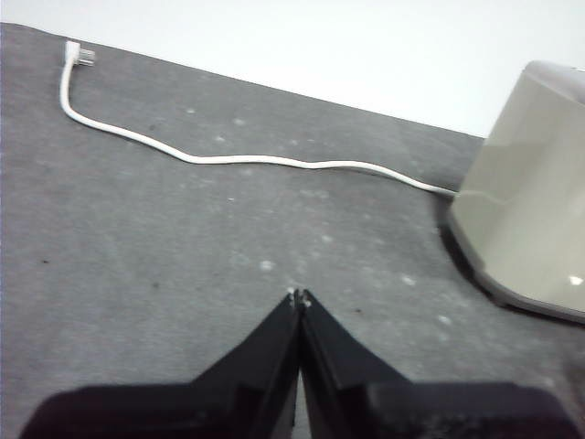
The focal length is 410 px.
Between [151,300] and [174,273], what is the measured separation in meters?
0.03

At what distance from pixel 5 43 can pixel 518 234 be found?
0.70 meters

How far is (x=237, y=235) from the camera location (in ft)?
1.16

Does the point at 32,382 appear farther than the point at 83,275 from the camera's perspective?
No

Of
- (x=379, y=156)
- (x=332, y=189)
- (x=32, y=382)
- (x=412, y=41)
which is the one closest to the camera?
(x=32, y=382)

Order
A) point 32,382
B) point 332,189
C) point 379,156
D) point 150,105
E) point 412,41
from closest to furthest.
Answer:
point 32,382 → point 332,189 → point 150,105 → point 379,156 → point 412,41

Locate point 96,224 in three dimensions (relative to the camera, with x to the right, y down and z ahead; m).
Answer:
(-0.156, 0.003, 0.320)

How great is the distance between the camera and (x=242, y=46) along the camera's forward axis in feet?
2.30

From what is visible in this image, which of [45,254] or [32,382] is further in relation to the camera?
[45,254]

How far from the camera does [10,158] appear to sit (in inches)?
14.29

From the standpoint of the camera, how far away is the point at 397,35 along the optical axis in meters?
0.70

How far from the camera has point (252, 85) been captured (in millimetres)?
718

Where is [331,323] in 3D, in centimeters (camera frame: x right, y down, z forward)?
(0.8, 2.6, 10.6)

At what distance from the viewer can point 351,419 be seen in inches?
2.51

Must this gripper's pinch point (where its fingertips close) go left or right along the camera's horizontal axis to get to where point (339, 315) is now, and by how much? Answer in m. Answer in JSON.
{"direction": "right", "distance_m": 0.029}

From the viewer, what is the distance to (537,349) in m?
0.33

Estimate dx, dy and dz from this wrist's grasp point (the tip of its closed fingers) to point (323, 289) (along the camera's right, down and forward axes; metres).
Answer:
(0.019, 0.027, 0.190)

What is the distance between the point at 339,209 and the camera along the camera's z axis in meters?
0.43

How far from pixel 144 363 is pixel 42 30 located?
2.215ft

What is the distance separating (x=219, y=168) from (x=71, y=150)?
14.0cm

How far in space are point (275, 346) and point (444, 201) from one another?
464 mm

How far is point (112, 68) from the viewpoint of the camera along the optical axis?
0.61 metres

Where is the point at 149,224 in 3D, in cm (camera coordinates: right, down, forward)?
(-12.1, 0.4, 33.5)

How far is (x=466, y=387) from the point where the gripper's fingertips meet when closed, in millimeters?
79

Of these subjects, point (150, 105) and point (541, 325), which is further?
point (150, 105)

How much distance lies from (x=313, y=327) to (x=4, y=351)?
202 millimetres

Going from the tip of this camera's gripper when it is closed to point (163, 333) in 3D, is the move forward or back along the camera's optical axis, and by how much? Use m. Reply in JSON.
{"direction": "forward", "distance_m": 0.121}
